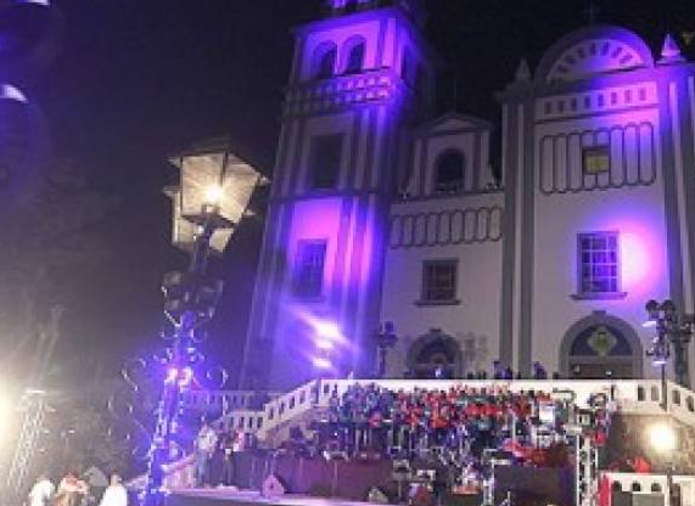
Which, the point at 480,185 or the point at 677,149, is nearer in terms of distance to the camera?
the point at 677,149

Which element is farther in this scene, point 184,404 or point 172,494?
point 184,404

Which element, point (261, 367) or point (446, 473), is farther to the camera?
point (261, 367)

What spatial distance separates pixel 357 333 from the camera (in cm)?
2387

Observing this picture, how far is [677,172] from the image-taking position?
67.7ft

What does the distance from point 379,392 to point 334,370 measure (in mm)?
5278

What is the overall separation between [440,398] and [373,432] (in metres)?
1.73

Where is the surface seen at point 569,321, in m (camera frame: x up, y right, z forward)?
(-2.14, 6.97, 21.21)

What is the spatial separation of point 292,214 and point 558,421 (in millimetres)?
14096

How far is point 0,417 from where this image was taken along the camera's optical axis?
19.9 meters

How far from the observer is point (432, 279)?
24.3 metres

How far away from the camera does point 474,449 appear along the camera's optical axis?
15477 millimetres

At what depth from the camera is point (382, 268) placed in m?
25.3

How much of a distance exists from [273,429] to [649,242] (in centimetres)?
1228

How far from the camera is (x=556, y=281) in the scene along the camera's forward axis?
2185 cm

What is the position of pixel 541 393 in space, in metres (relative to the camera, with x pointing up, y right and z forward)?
(-3.21, 4.53, 15.99)

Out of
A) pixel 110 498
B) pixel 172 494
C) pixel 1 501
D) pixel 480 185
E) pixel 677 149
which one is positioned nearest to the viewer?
pixel 110 498

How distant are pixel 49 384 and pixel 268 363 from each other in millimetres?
8667

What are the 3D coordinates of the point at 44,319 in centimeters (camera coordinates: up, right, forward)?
(-211, -1031, 2714)

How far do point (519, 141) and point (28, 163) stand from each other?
22561 mm

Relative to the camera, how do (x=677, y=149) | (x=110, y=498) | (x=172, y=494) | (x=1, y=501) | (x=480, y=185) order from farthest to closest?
(x=480, y=185), (x=677, y=149), (x=1, y=501), (x=172, y=494), (x=110, y=498)

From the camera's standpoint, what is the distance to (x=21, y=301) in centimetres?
2607

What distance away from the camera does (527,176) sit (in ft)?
76.6
